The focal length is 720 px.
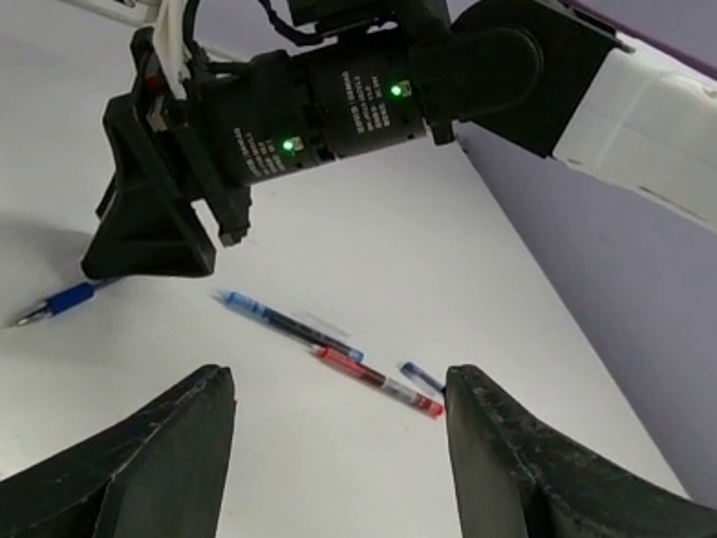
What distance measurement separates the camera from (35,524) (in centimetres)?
6.7

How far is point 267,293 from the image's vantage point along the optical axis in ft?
1.69

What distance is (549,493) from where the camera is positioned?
0.255ft

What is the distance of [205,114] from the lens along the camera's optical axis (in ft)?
1.15

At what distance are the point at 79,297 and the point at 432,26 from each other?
0.24 metres

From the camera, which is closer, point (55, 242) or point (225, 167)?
point (225, 167)

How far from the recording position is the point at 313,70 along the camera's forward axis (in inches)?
13.35

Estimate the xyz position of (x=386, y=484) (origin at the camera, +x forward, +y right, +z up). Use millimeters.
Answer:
(465, 19, -142)

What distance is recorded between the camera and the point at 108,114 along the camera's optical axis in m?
0.32

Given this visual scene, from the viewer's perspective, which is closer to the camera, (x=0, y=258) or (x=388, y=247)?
(x=0, y=258)

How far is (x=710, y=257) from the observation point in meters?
0.80

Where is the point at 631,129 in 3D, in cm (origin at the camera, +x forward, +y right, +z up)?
(30.9, 11.8, 6.0)

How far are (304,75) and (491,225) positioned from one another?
55.6 centimetres

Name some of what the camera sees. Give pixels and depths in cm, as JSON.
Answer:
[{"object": "blue pen", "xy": [59, 302], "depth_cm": 38.5}]

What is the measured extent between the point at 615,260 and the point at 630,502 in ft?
2.81

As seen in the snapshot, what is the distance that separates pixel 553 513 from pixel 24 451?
317 millimetres

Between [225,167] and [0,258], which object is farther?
[0,258]

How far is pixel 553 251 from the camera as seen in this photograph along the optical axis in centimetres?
94.1
